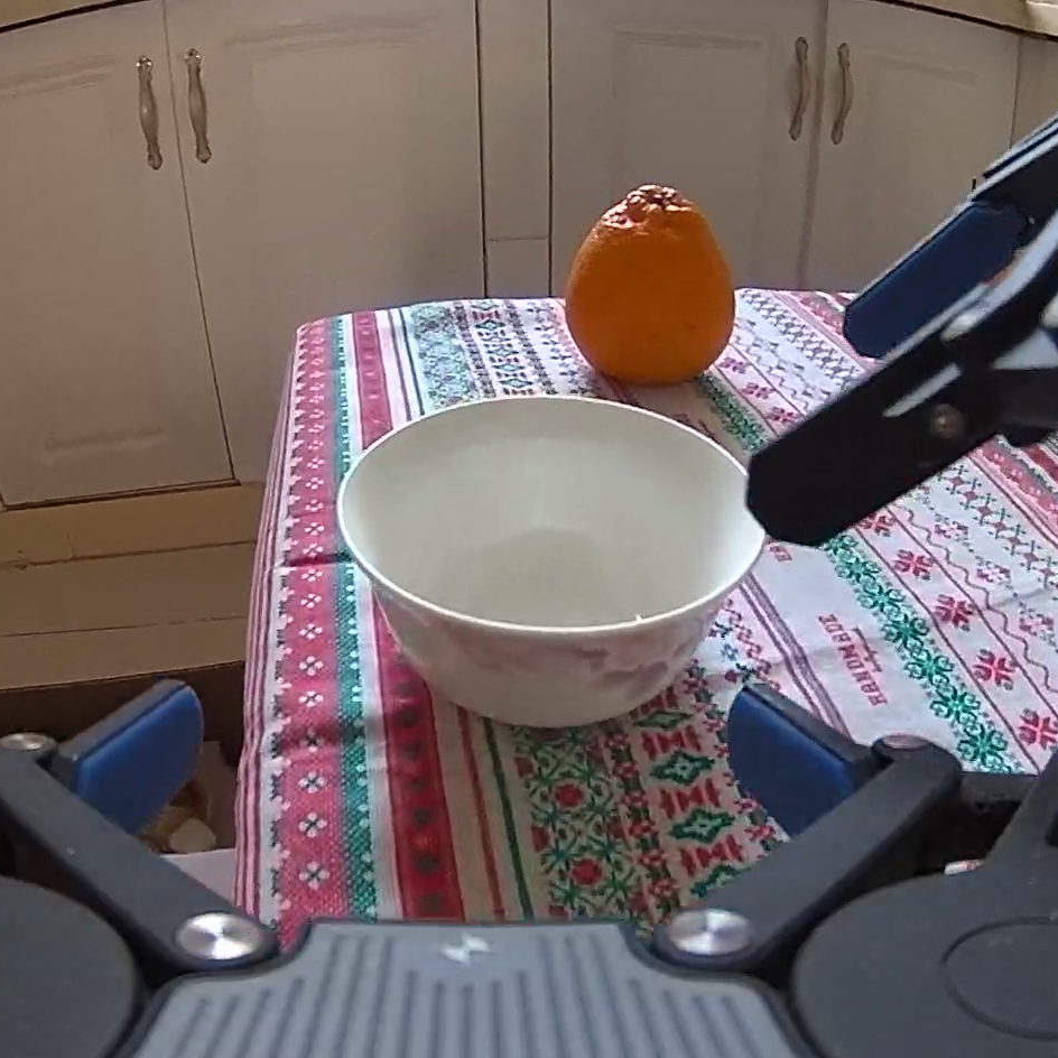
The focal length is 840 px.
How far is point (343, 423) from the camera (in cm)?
36.6
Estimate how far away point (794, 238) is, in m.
1.083
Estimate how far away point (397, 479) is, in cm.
23.6
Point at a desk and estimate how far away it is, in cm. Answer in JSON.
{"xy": [977, 591], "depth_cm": 25.7}
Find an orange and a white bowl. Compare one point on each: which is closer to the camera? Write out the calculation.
Orange: pixel (650, 287), depth ~ 35.4 cm
White bowl: pixel (549, 551), depth ~ 26.1 cm
Compare the depths: 26.1 < 35.4
Answer: white bowl
